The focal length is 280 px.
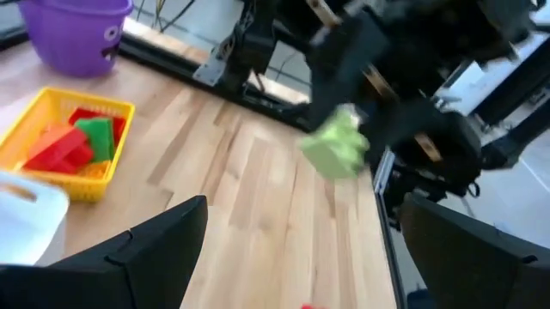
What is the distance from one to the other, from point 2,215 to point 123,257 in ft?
1.086

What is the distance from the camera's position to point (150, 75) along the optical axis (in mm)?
573

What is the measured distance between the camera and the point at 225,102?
1.996 ft

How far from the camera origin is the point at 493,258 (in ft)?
0.209

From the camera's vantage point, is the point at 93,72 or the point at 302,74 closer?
the point at 93,72

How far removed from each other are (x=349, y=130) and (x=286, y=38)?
87.7 cm

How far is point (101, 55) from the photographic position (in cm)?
47.3

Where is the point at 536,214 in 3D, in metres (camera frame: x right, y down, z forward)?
(2.237, 0.494, 2.378)

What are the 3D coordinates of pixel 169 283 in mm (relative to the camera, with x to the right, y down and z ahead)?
(-31, 36, 79)

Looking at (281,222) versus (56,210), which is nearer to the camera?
(56,210)

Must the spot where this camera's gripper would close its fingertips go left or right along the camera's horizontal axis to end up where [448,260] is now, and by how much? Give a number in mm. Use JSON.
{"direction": "right", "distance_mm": 38}

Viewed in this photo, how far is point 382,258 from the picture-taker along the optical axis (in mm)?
464

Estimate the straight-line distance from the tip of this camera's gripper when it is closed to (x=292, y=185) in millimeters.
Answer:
399

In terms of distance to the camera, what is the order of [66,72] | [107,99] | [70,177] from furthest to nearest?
1. [66,72]
2. [107,99]
3. [70,177]

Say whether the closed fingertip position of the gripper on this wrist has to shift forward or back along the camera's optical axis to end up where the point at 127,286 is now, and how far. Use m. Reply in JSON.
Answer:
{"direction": "back", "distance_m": 0.049}

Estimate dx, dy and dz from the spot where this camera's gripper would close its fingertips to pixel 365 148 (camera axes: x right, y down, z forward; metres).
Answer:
(0.043, -0.024, 0.058)

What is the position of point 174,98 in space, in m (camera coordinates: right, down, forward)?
(-0.204, -0.117, 0.551)

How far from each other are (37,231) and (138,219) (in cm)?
9.9

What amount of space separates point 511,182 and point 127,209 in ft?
10.519

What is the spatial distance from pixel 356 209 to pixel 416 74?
369 millimetres

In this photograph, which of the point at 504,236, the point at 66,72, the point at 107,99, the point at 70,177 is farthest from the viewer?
the point at 66,72

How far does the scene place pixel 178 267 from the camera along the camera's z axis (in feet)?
0.274

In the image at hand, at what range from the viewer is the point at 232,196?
1.424 ft

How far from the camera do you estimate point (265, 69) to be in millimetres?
596

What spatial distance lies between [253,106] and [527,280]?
0.587 meters

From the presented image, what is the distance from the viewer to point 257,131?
579mm

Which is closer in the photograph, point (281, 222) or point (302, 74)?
point (281, 222)
